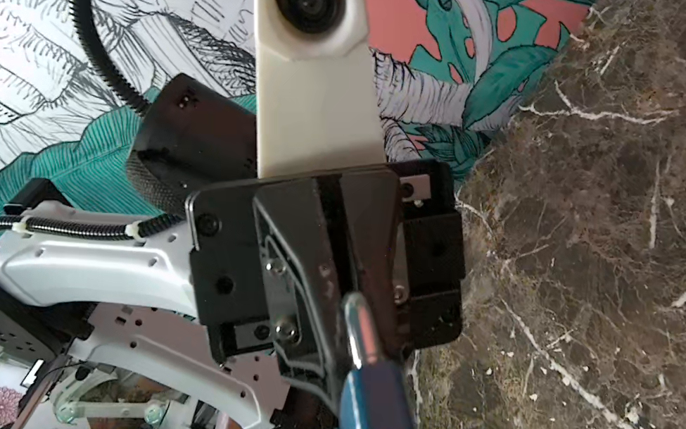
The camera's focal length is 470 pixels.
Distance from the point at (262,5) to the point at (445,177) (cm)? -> 9
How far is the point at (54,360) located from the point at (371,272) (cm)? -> 41
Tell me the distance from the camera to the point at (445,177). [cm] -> 19
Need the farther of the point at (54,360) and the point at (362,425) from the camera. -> point at (54,360)
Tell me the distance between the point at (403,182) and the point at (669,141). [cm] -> 35
